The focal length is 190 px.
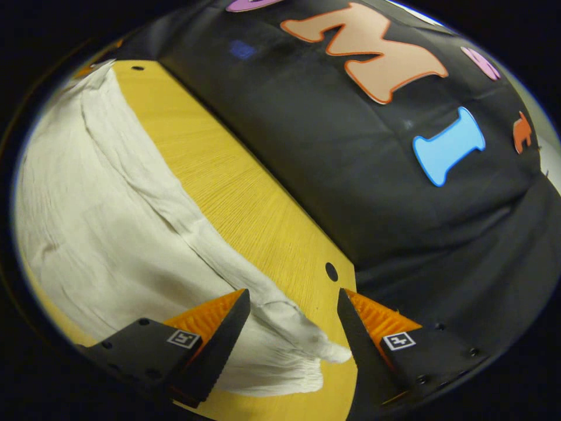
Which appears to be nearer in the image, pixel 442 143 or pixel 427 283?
pixel 442 143

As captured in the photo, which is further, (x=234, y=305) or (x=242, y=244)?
(x=242, y=244)

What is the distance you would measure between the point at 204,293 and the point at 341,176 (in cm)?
40.6

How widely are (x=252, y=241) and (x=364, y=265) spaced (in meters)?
0.493

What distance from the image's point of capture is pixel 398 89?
0.293 m

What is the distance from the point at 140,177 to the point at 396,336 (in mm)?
276

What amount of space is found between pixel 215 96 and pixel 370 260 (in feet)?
2.555

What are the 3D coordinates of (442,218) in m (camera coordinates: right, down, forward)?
(0.480, 0.023, 0.403)

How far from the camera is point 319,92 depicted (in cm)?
37.0

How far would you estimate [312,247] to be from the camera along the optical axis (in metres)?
0.430

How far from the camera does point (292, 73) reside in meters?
0.360

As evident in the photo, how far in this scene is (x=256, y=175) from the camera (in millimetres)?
435

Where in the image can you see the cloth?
(301,344)

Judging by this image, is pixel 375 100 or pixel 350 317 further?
pixel 375 100

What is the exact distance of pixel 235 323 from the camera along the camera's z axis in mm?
99

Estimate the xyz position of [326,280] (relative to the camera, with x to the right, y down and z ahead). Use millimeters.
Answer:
(101, 178, 383)

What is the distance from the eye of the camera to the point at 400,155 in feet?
1.257

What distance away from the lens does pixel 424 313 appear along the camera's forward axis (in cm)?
46.8
